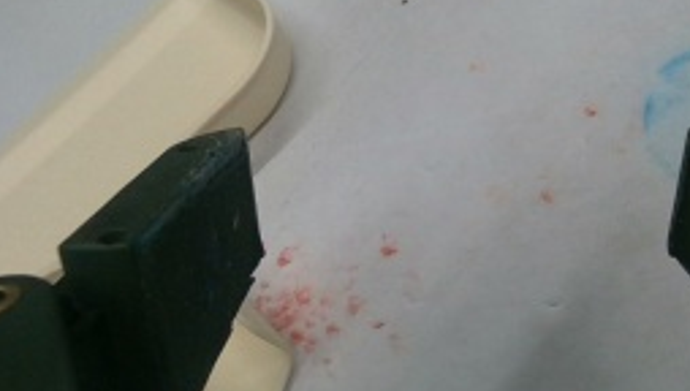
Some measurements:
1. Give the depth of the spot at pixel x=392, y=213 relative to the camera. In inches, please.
about 6.7 inches
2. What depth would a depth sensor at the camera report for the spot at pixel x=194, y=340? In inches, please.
about 3.4 inches
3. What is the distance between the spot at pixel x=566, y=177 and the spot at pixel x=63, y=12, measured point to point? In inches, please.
about 10.0 inches
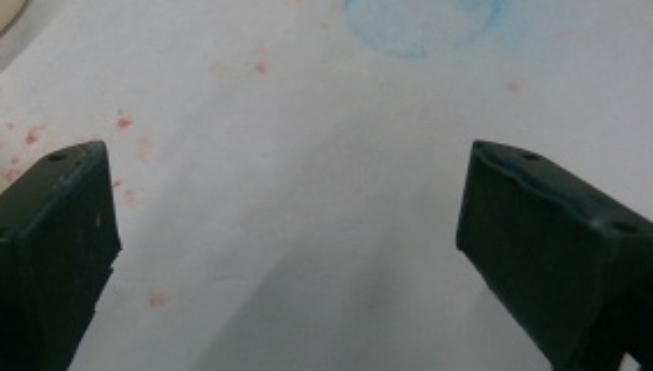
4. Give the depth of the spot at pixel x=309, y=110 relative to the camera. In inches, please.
about 5.7 inches
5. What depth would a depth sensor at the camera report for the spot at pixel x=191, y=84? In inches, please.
about 6.1 inches
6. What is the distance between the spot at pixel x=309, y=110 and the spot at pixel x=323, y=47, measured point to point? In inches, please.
about 0.9 inches
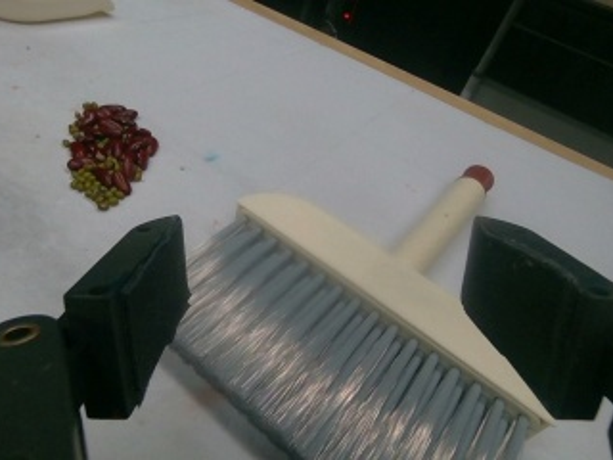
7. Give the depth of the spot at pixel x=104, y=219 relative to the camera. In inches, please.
about 8.0 inches
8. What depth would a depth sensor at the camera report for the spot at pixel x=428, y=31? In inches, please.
about 65.6 inches
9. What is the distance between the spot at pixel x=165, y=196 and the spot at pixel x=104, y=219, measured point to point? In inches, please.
about 1.4 inches
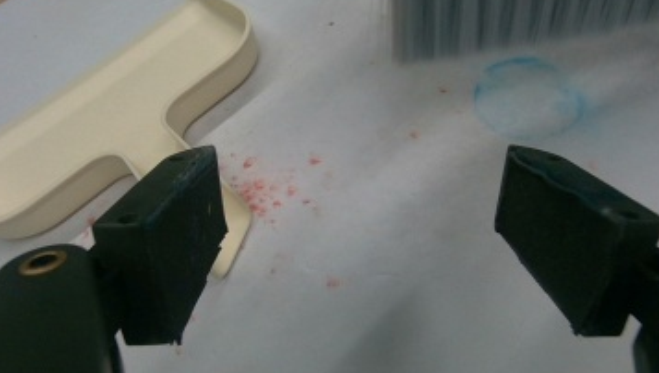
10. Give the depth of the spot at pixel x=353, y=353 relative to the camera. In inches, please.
about 5.3 inches
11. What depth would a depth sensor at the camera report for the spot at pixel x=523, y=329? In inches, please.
about 5.0 inches
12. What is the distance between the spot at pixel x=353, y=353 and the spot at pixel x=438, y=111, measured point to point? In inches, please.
about 4.3 inches
